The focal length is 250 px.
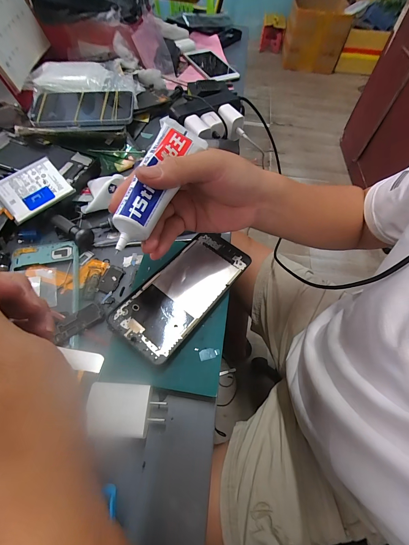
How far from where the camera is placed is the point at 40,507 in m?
0.116

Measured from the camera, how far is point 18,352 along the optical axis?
121 millimetres

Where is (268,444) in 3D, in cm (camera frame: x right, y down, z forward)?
(11.2, 30.0, 43.7)

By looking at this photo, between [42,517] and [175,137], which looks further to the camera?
[175,137]

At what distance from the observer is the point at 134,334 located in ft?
0.786

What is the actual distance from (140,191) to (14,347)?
0.428 feet

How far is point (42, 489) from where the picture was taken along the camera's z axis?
0.118 meters

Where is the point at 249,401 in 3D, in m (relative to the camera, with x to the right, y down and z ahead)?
(0.159, 0.452, 0.879)

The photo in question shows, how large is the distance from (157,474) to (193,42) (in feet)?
2.885

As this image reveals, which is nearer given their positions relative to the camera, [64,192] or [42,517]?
[42,517]

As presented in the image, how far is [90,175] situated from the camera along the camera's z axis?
1.229ft

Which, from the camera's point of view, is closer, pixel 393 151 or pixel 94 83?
pixel 94 83

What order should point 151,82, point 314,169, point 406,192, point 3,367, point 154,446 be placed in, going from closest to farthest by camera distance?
point 3,367
point 154,446
point 406,192
point 151,82
point 314,169

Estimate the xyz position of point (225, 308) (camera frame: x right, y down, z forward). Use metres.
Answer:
(0.022, 0.038, 0.265)

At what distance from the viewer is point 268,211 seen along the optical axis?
273 mm

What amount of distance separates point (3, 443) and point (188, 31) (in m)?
0.887

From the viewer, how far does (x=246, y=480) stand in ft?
1.314

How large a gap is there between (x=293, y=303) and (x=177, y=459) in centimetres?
38.6

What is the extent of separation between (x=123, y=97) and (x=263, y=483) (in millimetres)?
673

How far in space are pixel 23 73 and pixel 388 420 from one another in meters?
0.719

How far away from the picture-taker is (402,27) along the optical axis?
114.9 cm

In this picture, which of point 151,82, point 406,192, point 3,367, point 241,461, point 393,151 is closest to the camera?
point 3,367

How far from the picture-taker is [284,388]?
0.515 metres
